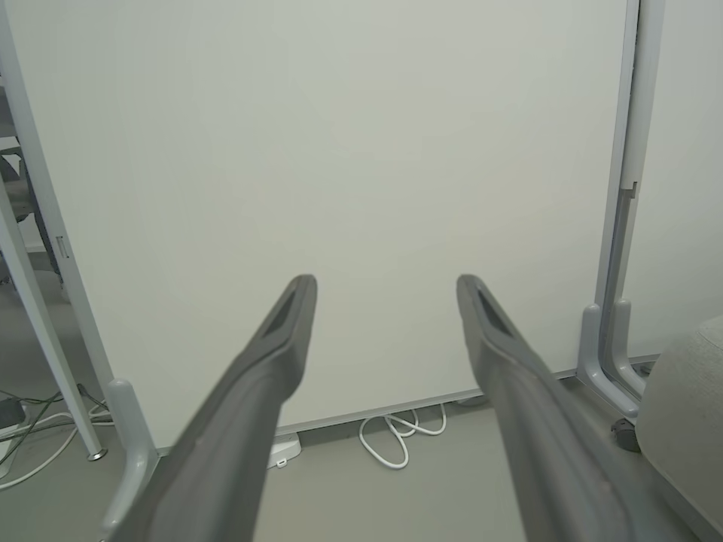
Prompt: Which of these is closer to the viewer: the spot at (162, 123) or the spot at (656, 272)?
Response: the spot at (162, 123)

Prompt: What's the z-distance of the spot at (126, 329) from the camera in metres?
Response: 0.670 m

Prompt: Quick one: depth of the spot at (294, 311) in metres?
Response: 0.091 m

